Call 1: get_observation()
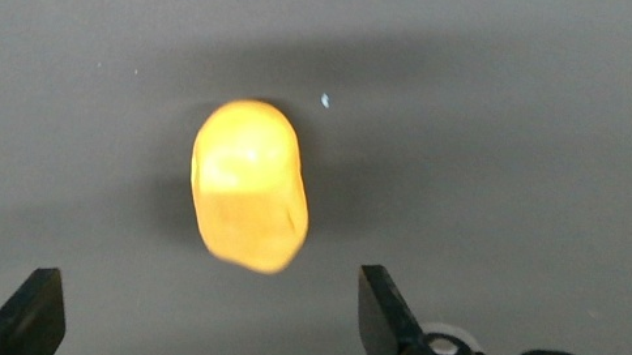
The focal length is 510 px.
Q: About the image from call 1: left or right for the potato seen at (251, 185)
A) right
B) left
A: A
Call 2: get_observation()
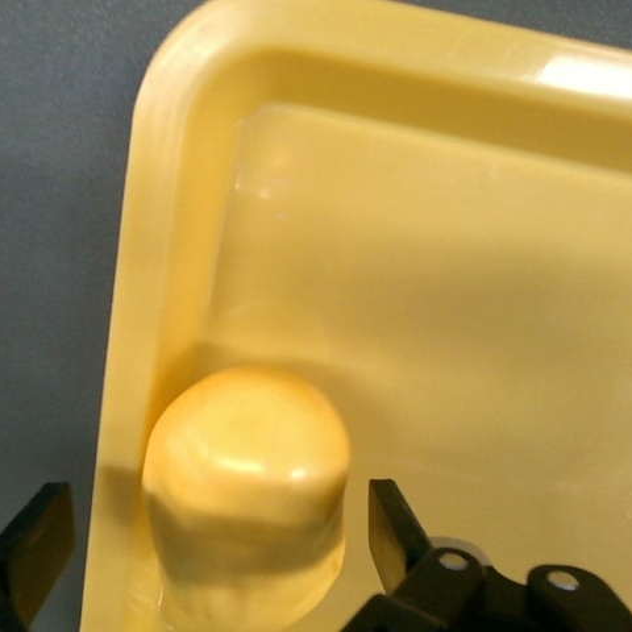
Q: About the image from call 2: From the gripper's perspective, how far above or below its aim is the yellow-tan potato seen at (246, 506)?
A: 14 millimeters up
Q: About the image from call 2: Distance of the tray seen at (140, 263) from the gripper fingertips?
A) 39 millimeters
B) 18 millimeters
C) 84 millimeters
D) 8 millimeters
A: C
